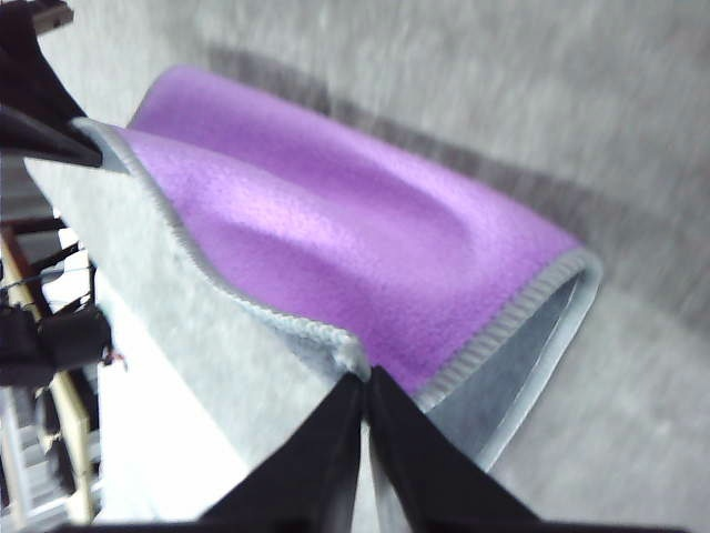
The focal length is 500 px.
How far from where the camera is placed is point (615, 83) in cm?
13.3

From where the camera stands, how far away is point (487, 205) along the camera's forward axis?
16.2 cm

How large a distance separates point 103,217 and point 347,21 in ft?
1.31

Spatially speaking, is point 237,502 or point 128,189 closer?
point 237,502

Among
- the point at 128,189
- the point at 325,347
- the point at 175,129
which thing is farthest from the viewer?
the point at 128,189

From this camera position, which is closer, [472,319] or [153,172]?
[472,319]

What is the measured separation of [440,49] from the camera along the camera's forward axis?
0.17 metres

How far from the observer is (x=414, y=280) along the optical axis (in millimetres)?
157

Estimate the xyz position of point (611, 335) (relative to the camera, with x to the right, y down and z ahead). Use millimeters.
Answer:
(71, 20, 145)

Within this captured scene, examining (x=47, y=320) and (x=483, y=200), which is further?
(x=47, y=320)

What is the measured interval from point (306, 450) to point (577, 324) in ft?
0.33

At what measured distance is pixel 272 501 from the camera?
71mm

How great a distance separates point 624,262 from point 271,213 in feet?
0.38

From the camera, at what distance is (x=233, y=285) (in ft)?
0.54

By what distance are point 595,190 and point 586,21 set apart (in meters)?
0.04

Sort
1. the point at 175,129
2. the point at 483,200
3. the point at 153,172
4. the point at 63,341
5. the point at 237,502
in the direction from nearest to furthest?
the point at 237,502, the point at 483,200, the point at 153,172, the point at 175,129, the point at 63,341

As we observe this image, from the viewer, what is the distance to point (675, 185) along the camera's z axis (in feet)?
0.42

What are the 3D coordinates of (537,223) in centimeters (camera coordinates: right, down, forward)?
(5.2, -1.3, 15.3)

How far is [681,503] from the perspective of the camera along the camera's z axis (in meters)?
0.14

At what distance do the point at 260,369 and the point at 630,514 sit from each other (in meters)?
0.22

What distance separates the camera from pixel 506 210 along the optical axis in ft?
0.52

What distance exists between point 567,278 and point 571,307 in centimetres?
1.4

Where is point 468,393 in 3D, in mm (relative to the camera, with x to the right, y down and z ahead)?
(36, 44, 171)
